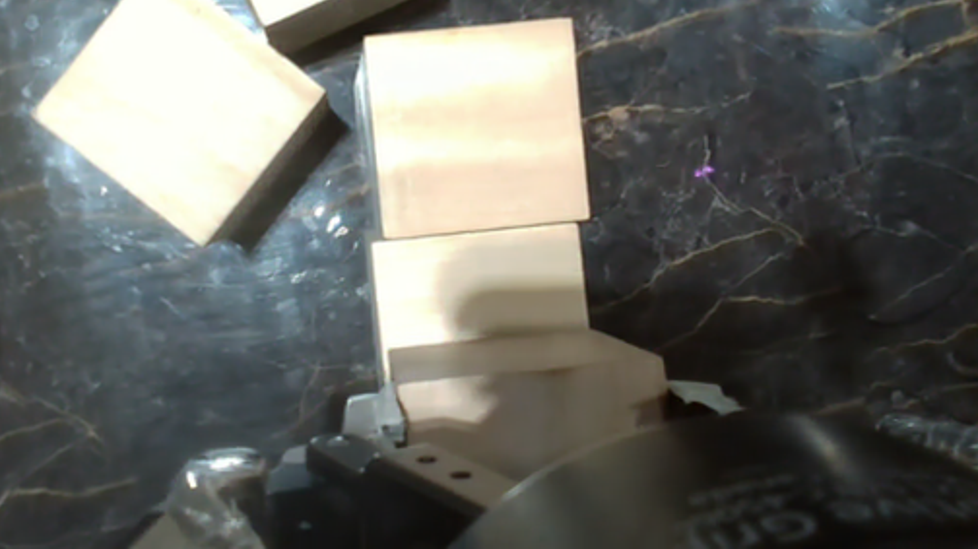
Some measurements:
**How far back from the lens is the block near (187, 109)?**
24.7 cm

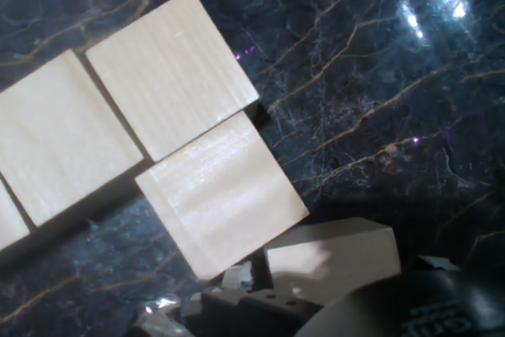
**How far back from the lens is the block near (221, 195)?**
19.7 cm

